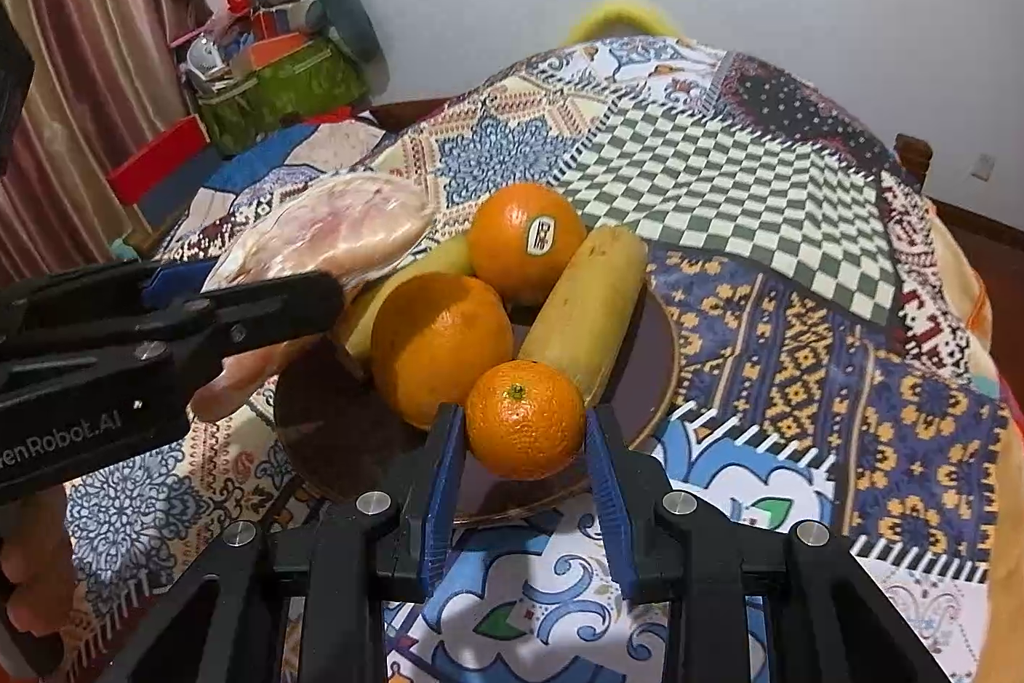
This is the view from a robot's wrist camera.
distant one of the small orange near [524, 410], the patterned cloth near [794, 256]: The patterned cloth
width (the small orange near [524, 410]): 31 millimeters
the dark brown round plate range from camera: 188 millimeters
